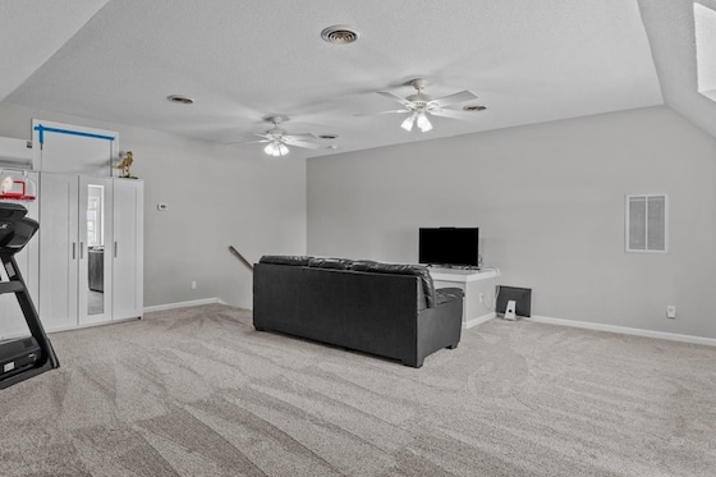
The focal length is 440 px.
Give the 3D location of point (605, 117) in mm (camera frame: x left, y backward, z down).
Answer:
(-2958, -5432, -1460)

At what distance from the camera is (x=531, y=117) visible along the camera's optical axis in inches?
221

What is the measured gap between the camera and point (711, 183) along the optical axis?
4812mm

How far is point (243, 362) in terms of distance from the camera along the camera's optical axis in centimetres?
389

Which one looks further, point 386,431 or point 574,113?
point 574,113

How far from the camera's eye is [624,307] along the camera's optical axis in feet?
17.6

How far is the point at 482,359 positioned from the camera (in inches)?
163

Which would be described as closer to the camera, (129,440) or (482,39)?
(129,440)

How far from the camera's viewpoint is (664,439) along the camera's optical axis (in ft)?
8.68

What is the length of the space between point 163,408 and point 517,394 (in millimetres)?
2467

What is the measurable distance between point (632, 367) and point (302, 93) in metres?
4.00

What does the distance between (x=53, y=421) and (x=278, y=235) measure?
18.7ft

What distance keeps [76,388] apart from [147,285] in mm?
3152

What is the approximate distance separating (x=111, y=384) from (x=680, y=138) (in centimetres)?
603

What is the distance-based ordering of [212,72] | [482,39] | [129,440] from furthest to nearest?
[212,72], [482,39], [129,440]

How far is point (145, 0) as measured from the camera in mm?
2640

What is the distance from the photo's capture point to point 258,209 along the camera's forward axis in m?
7.86

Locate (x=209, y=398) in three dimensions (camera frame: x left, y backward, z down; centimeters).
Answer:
(104, -306, 111)

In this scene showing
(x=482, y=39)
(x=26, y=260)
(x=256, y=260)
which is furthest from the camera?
(x=256, y=260)

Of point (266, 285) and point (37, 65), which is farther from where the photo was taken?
point (266, 285)

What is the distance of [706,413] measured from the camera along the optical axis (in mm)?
3019

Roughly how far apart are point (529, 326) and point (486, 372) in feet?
6.96

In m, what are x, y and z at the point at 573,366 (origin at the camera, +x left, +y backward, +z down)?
(-1.89, -4.01, 1.12)
